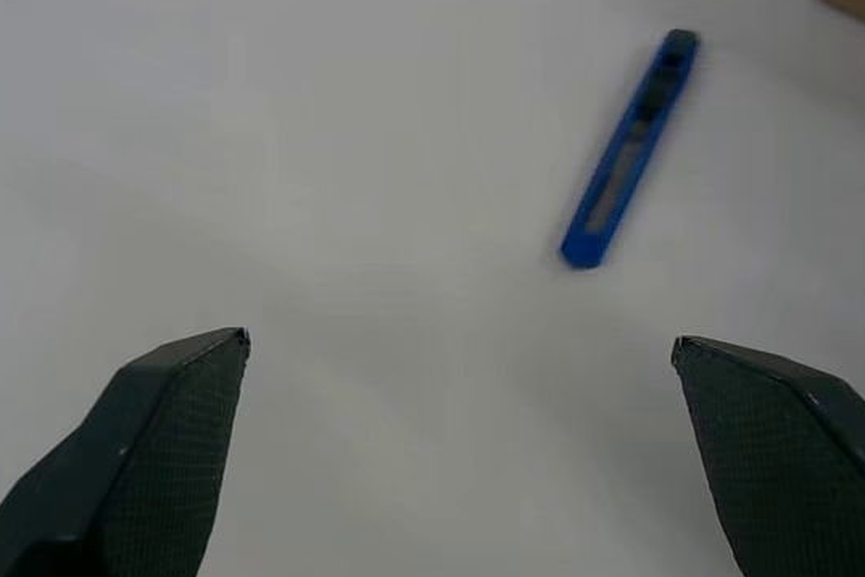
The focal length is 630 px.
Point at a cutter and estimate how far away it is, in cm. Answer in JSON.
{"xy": [630, 153], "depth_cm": 22.4}
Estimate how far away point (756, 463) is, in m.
0.08
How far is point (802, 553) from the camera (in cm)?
6.9
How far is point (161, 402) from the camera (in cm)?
6.9
